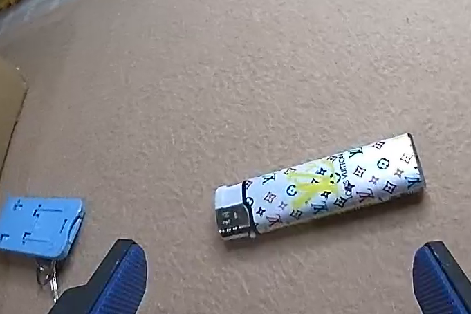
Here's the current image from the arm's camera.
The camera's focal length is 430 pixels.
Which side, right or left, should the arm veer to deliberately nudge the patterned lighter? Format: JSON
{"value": "right"}
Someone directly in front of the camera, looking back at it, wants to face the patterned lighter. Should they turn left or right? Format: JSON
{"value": "left"}
